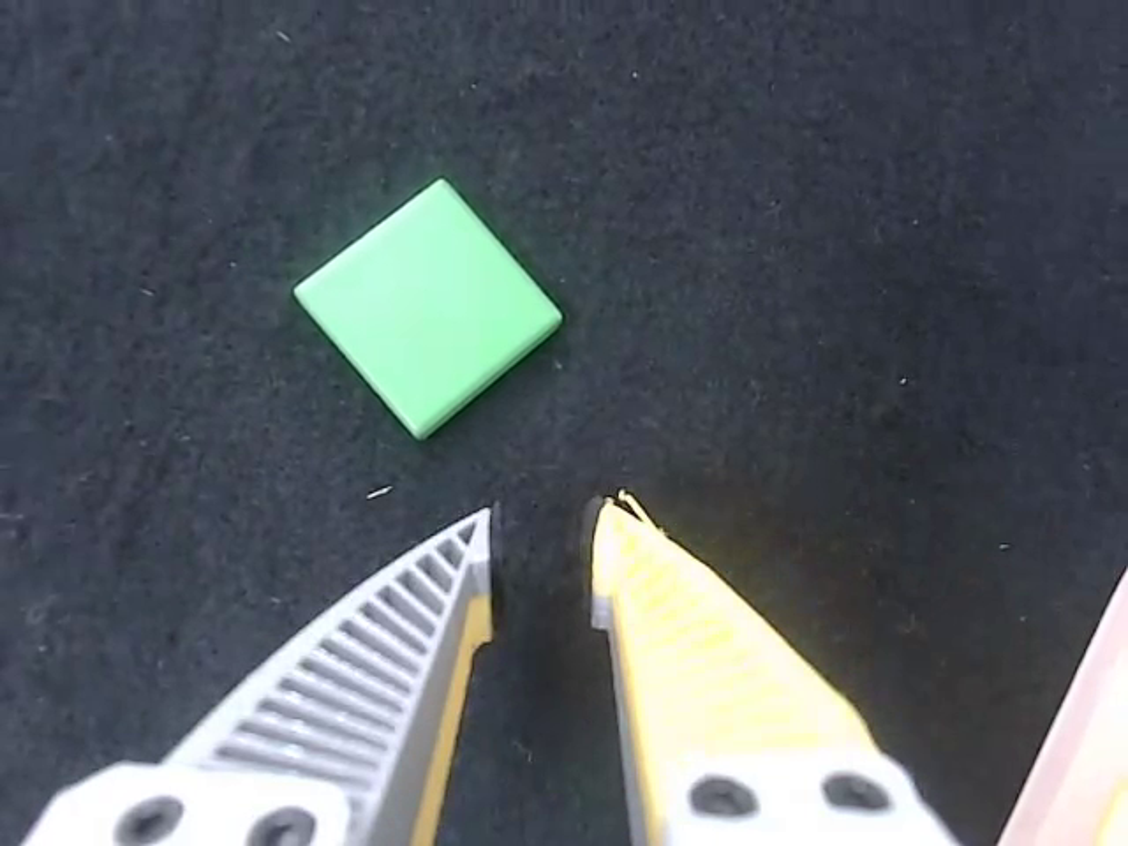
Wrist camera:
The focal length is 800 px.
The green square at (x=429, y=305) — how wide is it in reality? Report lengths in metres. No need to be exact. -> Something like 0.03 metres.
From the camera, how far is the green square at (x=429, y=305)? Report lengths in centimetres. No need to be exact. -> It's about 14 centimetres away.
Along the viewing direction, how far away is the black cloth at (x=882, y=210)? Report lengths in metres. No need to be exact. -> That's 0.16 metres.
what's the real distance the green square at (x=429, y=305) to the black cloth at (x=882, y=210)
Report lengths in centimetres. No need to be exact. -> It comes to 9 centimetres.
